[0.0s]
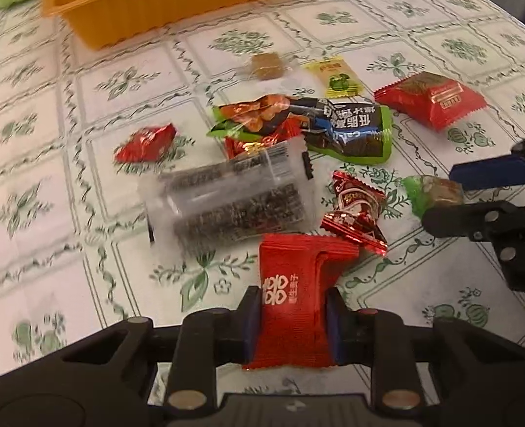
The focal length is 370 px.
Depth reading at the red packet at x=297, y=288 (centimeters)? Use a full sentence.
Measured from the camera, the red packet at x=297, y=288 is 14.1 centimeters away.
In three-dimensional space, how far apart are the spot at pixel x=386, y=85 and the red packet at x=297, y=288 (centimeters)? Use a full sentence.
Measured point to point, the spot at pixel x=386, y=85 and the red packet at x=297, y=288 are 19.1 centimeters apart.
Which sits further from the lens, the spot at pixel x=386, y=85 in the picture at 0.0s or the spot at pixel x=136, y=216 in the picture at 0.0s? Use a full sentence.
From the camera's viewpoint, the farther of the spot at pixel x=136, y=216 in the picture at 0.0s and the spot at pixel x=386, y=85 in the picture at 0.0s is the spot at pixel x=386, y=85 in the picture at 0.0s.
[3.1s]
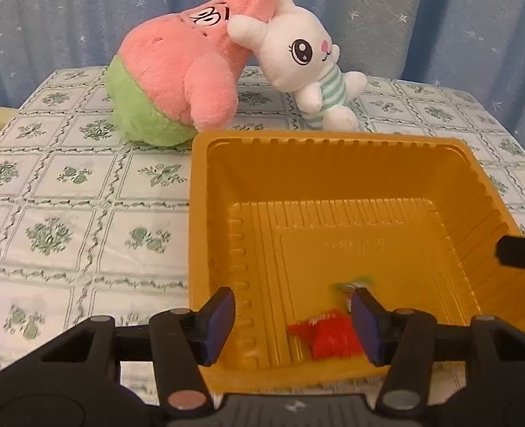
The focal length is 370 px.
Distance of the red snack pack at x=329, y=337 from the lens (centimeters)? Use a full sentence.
The red snack pack at x=329, y=337 lies at roughly 22.2 centimeters from the camera.
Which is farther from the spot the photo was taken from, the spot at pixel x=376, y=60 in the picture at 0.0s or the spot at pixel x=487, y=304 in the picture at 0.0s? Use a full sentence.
Ranking the spot at pixel x=376, y=60 in the picture at 0.0s and the spot at pixel x=487, y=304 in the picture at 0.0s by depth, the farther comes out as the spot at pixel x=376, y=60 in the picture at 0.0s.
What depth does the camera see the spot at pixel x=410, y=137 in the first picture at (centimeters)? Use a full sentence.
The image puts the spot at pixel x=410, y=137 in the first picture at a depth of 22.9 centimeters.
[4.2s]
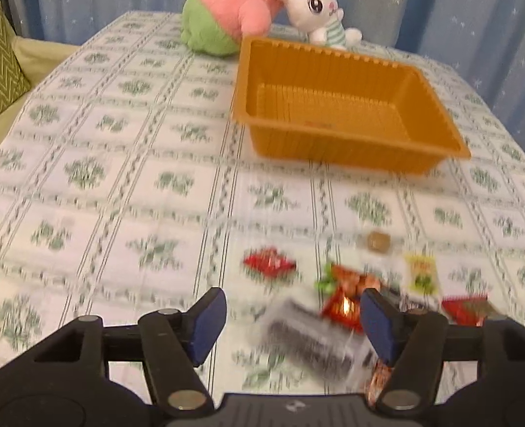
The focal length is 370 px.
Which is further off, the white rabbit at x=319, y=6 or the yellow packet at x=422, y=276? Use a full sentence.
Seen from the camera, of the white rabbit at x=319, y=6 and the yellow packet at x=422, y=276 the further one is the white rabbit.
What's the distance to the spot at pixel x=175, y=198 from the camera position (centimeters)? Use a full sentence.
The camera is separated from the spot at pixel x=175, y=198 by 34.7 centimeters.
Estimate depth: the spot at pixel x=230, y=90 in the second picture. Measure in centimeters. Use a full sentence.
The spot at pixel x=230, y=90 in the second picture lies at roughly 32.7 centimeters from the camera.
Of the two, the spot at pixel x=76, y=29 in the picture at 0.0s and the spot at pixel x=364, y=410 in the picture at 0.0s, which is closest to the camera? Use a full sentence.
In the comparison between the spot at pixel x=76, y=29 in the picture at 0.0s and the spot at pixel x=364, y=410 in the picture at 0.0s, the closer to the camera is the spot at pixel x=364, y=410 in the picture at 0.0s.
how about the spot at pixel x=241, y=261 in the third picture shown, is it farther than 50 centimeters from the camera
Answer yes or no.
No
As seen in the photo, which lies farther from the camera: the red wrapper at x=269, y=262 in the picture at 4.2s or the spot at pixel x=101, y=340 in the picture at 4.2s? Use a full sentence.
Of the red wrapper at x=269, y=262 in the picture at 4.2s and the spot at pixel x=101, y=340 in the picture at 4.2s, the one farther from the camera is the red wrapper at x=269, y=262 in the picture at 4.2s.
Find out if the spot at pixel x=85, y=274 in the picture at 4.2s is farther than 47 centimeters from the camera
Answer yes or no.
No
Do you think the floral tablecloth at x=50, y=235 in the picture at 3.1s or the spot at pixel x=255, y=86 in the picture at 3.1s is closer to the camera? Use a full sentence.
Of the spot at pixel x=255, y=86 in the picture at 3.1s and the floral tablecloth at x=50, y=235 in the picture at 3.1s, the one nearer the lens is the floral tablecloth at x=50, y=235 in the picture at 3.1s.
